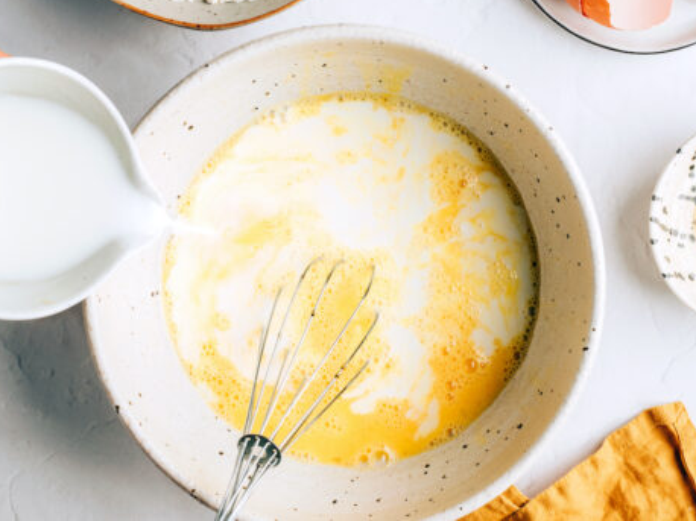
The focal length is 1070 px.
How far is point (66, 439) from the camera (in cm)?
53.2
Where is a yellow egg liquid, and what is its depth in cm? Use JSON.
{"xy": [363, 224], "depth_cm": 52.4}
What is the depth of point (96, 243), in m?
0.442
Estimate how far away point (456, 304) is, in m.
0.524
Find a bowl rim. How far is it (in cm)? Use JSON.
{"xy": [526, 111], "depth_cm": 48.0}
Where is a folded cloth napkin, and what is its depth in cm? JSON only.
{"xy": [628, 479], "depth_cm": 54.3}
